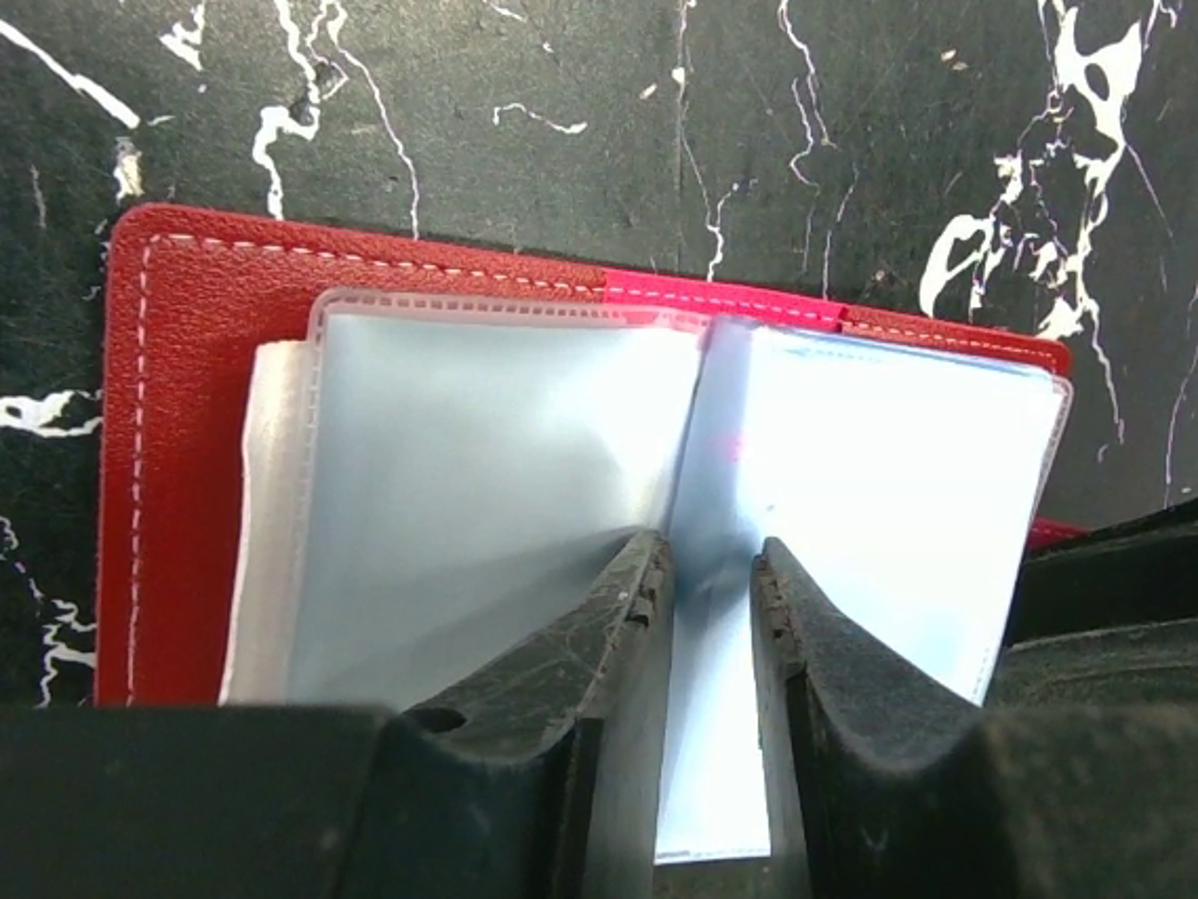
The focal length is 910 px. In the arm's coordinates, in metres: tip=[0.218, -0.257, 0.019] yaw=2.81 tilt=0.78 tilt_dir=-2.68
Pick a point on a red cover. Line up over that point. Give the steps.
Red cover: pixel (220, 281)
Where the gripper would land: (706, 555)
Error right in the image ≈ -0.063 m
Error up in the image ≈ 0.050 m
Image right, in the arm's axes = (cos(yaw), sin(yaw)) = (cos(2.81), sin(2.81)) = (-0.946, 0.326)
Image up, in the arm's axes = (-sin(yaw), cos(yaw)) = (-0.326, -0.946)
Move = error right * image right + error up * image up = -0.063 * (-0.946, 0.326) + 0.050 * (-0.326, -0.946) = (0.043, -0.068) m
Target = tip + move = (0.218, -0.257) + (0.043, -0.068) = (0.261, -0.325) m
Length of the move = sqrt(0.043^2 + (-0.068)^2) = 0.080 m
Lined up to begin with (within 0.02 m)? 0.080 >= 0.02, so no
